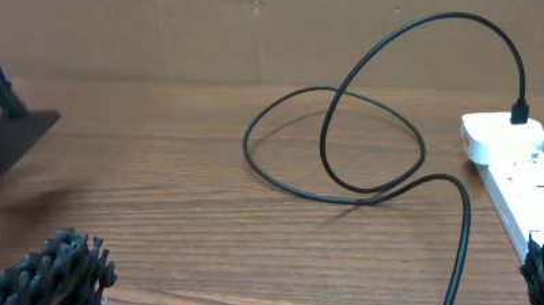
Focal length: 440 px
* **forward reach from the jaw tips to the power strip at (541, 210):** 20.9 cm
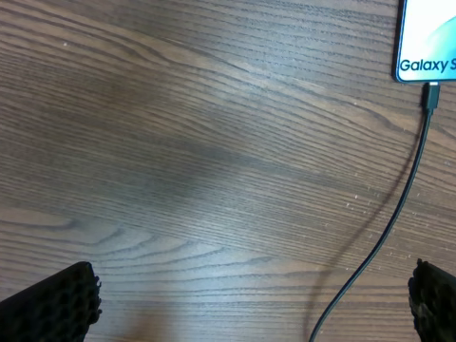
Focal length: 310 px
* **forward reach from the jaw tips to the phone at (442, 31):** 20.0 cm
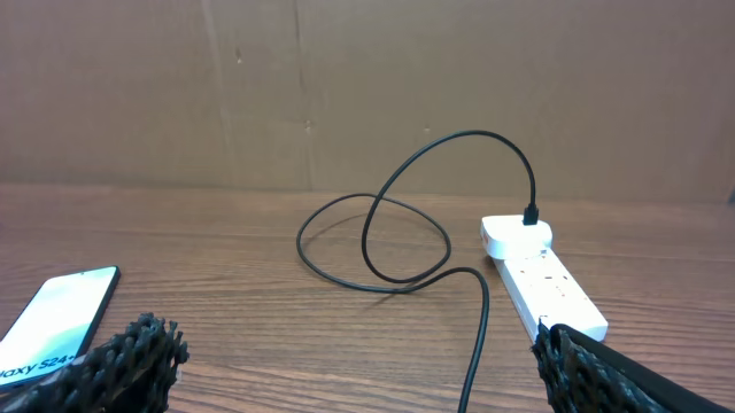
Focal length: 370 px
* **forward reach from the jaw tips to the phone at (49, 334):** 18.8 cm
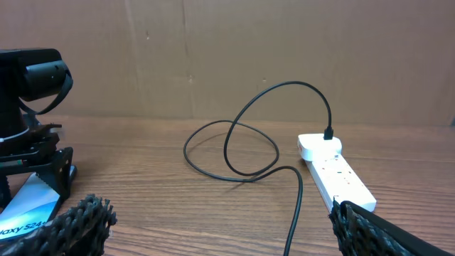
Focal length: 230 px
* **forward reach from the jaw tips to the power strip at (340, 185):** 20.9 cm
